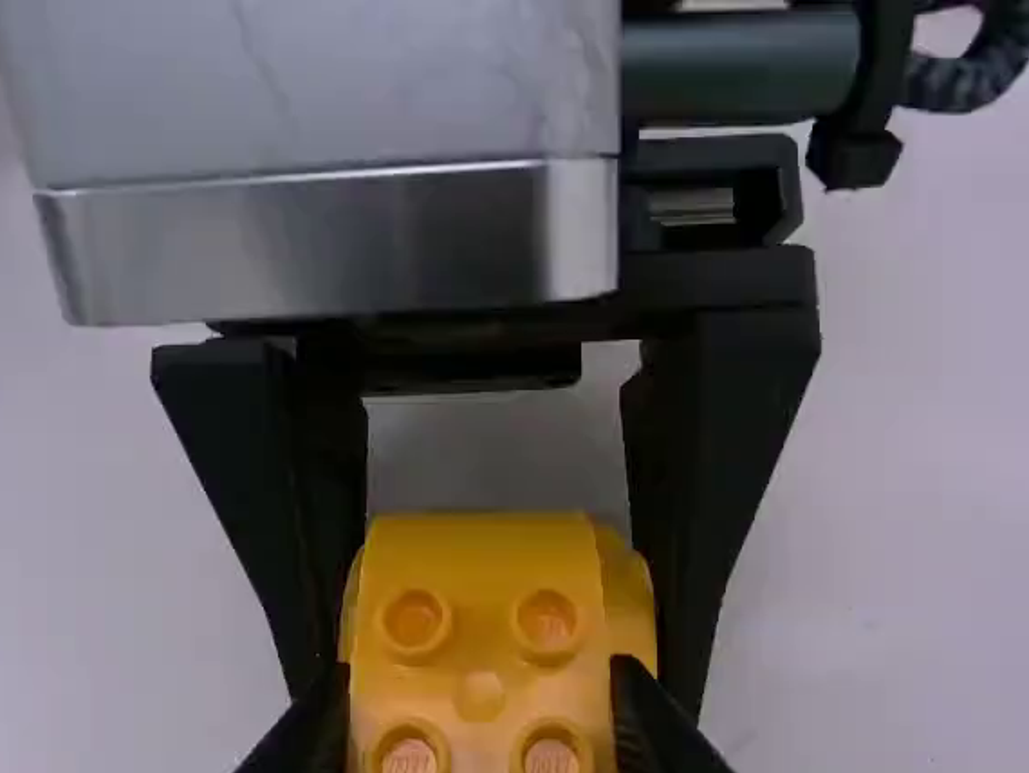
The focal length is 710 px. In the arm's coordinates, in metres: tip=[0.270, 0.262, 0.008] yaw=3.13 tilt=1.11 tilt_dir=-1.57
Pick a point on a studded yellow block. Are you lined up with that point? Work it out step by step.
Studded yellow block: at (481, 707)
Going straight down, the gripper lands at: (487, 701)
Error right in the picture ≈ 0.000 m
Error up in the picture ≈ -0.003 m
Picture right, in the arm's axes = (cos(yaw), sin(yaw)) = (cos(3.13), sin(3.13)) = (-1.000, 0.012)
Picture up, in the arm's axes = (-sin(yaw), cos(yaw)) = (-0.012, -1.000)
Move = error right × picture right + error up × picture up = 0.000 × (-1.000, 0.012) + (-0.003) × (-0.012, -1.000) = (0.000, 0.003) m
New position = tip + move = (0.270, 0.262) + (0.000, 0.003) = (0.270, 0.265) m
Length of the move = √(0.000² + 0.003²) = 0.003 m
Lined up (within 0.02 m)? 0.003 < 0.02, so yes
